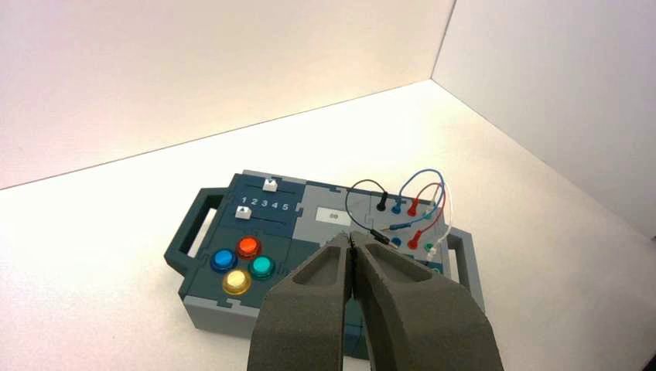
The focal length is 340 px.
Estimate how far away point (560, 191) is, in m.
0.678
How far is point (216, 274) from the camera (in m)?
0.395
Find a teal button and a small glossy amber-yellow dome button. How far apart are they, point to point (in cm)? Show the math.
Teal button: pixel (261, 267), depth ≈ 39.9 cm
Small glossy amber-yellow dome button: pixel (235, 282), depth ≈ 38.2 cm
Offset across the image ≈ 3.0 cm
Depth offset = 39.9 - 38.2 = 1.7 cm
Straight-line distance = √(offset across the image² + depth offset²) = √(3.0² + 1.7²) = 3.4 cm
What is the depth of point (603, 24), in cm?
56.7
